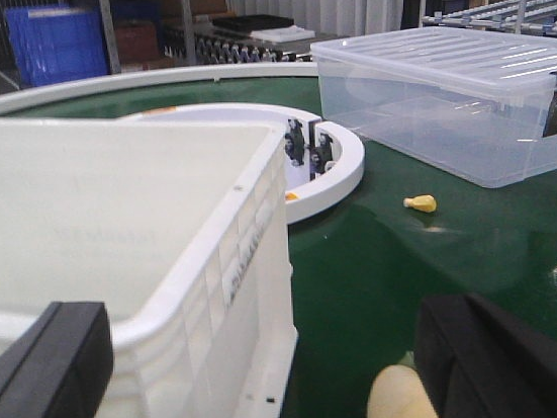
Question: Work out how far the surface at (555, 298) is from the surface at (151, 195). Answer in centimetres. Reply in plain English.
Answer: Taking depth into account, the surface at (555, 298) and the surface at (151, 195) are 43.8cm apart.

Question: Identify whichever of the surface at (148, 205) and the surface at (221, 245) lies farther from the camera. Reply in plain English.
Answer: Of the pair the surface at (148, 205) and the surface at (221, 245), the one farther out is the surface at (148, 205).

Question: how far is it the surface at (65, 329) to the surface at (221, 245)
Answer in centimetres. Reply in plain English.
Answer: The vector from the surface at (65, 329) to the surface at (221, 245) has a length of 17.0cm.

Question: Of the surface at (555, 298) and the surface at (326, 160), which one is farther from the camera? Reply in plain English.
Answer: Of the surface at (326, 160) and the surface at (555, 298), the one with the larger depth is the surface at (326, 160).

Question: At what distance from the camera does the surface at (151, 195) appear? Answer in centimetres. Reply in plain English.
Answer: The z-distance from the camera to the surface at (151, 195) is 47.7cm.

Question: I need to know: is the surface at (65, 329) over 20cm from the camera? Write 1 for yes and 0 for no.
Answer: 0

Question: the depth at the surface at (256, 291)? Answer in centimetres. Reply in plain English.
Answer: From where the picture was taken, the surface at (256, 291) is about 39.1cm away.

